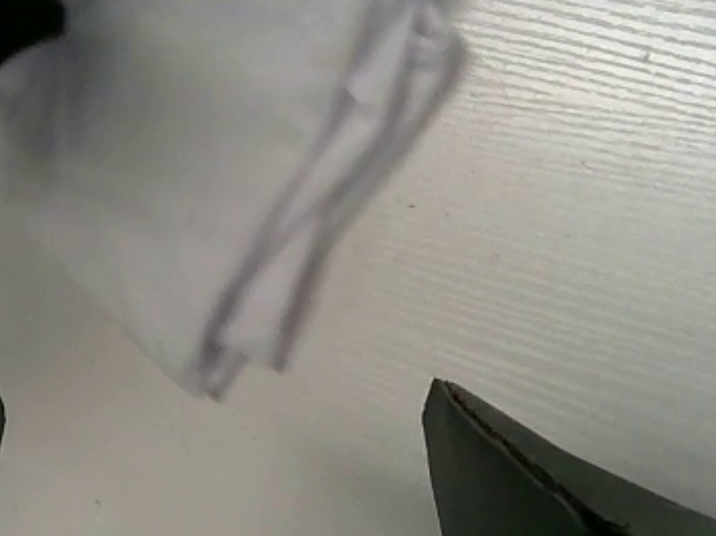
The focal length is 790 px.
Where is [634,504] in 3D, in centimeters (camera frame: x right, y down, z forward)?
(3.1, 2.7, 9.2)

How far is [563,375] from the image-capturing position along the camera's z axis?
11.14 inches

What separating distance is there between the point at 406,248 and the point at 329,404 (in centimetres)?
7.0

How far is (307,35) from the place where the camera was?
12.58 inches

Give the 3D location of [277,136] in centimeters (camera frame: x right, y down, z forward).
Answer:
(-3.4, -5.4, 32.6)

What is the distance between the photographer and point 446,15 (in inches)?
11.73

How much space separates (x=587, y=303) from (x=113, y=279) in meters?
0.21

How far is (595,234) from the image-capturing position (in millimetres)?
279

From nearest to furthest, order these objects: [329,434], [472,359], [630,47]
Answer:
[630,47] < [472,359] < [329,434]

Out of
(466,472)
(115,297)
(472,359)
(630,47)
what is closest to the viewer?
(466,472)

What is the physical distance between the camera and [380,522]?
1.019ft

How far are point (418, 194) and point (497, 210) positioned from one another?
1.18 inches

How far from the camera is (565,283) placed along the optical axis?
282 mm

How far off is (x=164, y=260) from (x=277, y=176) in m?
0.07

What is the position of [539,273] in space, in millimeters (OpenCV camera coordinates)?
(62, 2, 286)

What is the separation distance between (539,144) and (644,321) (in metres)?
0.07

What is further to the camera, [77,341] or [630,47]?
[77,341]

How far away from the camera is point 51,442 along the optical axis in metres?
0.38

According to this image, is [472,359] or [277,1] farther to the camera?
[277,1]

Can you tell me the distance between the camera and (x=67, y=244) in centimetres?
37.3

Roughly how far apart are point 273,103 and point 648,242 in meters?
0.15

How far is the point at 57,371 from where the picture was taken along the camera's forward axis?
14.88 inches

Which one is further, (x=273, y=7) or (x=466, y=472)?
(x=273, y=7)
